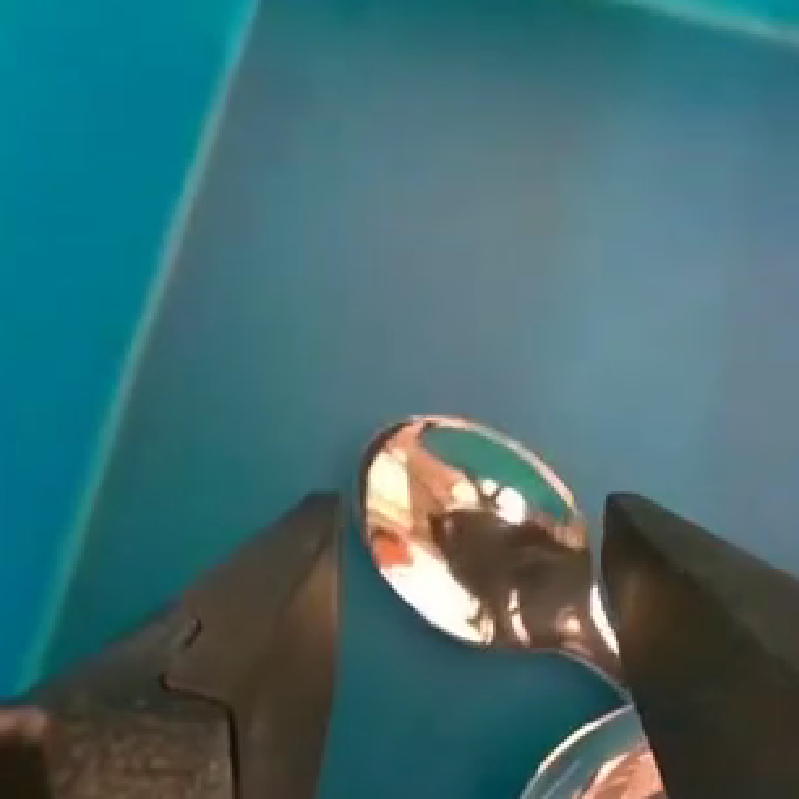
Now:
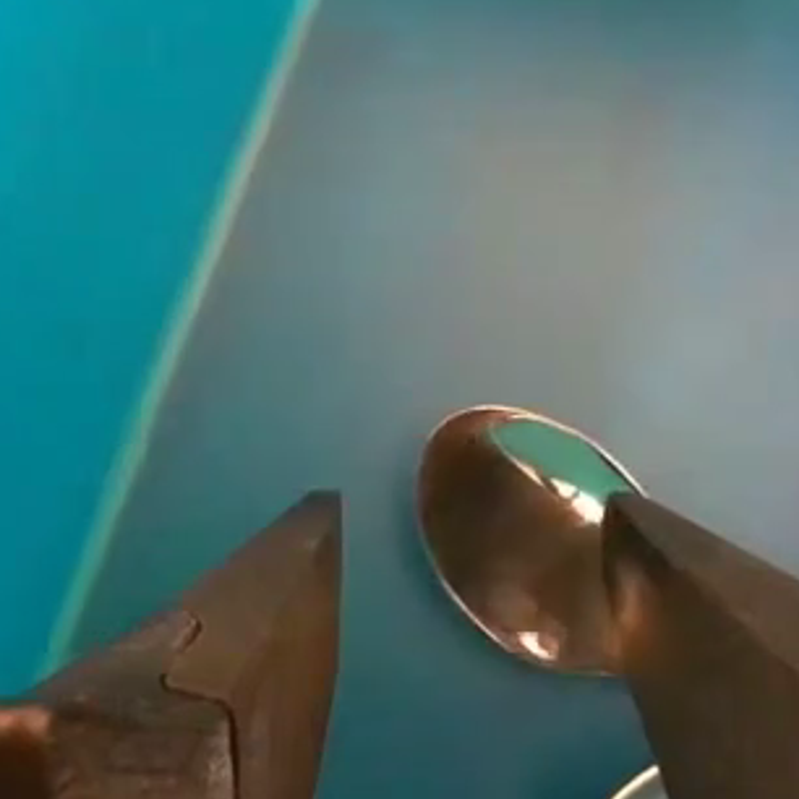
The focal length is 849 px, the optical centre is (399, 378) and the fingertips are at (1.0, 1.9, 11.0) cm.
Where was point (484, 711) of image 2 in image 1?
[432, 693]
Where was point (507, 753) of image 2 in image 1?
[454, 729]
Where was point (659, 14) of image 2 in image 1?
[559, 51]
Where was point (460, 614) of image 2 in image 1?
[402, 603]
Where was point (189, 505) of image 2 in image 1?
[156, 508]
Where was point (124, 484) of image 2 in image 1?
[93, 489]
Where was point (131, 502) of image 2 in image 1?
[101, 507]
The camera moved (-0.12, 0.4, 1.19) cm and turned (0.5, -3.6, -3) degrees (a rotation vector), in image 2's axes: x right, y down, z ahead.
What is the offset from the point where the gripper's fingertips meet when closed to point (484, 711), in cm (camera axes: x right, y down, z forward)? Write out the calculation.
Match in image 1: (432, 693)
Lens distortion: small
With the camera's turn undone = (432, 693) rotated by (-0.5, 3.6, 3) degrees = (469, 705)
Shift in x = 469 − 484 = -15 px
Pixels from centre = 469 − 399 = 70 px
Depth = (focal length × move right − pixels from centre × move ahead) / shift = (849 × (-0.12) − 70 × 1.19) / (-15) = (-101.88 − 83.3) / (-15) = -185.18 / (-15) = 12.3 cm
Right of the camera = (x − centre x) × depth / focal length = (484 − 399) × 12.3 / 849 = 1.2 cm
Down from the camera = (y − centre y) × depth / focal length = (711 − 378) × 12.3 / 849 = 4.8 cm
Offset = (right, down, depth) − fingertips = (1.2, 4.8, 12.3) − (1.0, 1.9, 11.0) = (0.2, 2.9, 1.3) cm
Would closing now pinch that exact spot? no
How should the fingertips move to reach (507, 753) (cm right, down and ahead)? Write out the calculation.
Match in image 1: (454, 729)
Lens distortion: small
With the camera's turn undone = (454, 729) rotated by (-0.5, 3.6, 3) degrees = (489, 743)
Shift in x = 489 − 507 = -18 px
Pixels from centre = 489 − 399 = 90 px
Depth = (focal length × move right − pixels from centre × move ahead) / shift = (849 × (-0.12) − 90 × 1.19) / (-18) = (-101.88 − 107.1) / (-18) = -208.98 / (-18) = 11.6 cm
Right of the camera = (x − centre x) × depth / focal length = (507 − 399) × 11.6 / 849 = 1.5 cm
Down from the camera = (y − centre y) × depth / focal length = (753 − 378) × 11.6 / 849 = 5.1 cm
Offset = (right, down, depth) − fingertips = (1.5, 5.1, 11.6) − (1.0, 1.9, 11.0) = (0.5, 3.2, 0.6) cm
Would closing now pinch that exact spot? no
